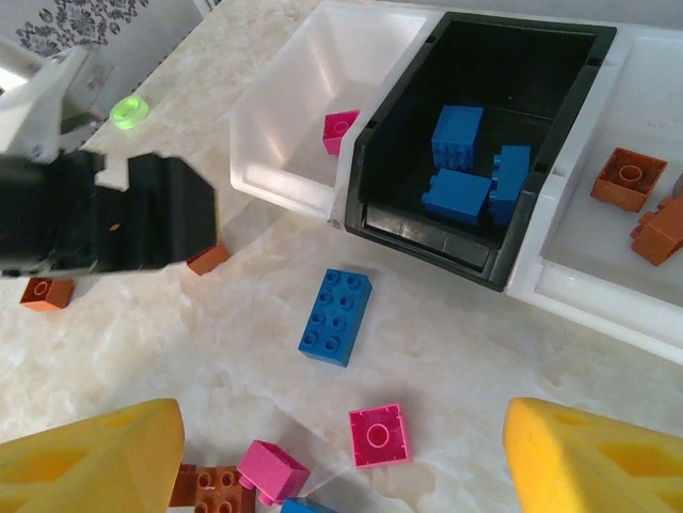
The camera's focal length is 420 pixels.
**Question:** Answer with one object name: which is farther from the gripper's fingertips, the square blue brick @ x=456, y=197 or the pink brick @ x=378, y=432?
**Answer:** the square blue brick

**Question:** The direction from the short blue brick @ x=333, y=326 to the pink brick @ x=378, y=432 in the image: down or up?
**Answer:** down

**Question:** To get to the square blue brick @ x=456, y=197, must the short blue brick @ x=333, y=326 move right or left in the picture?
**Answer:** right

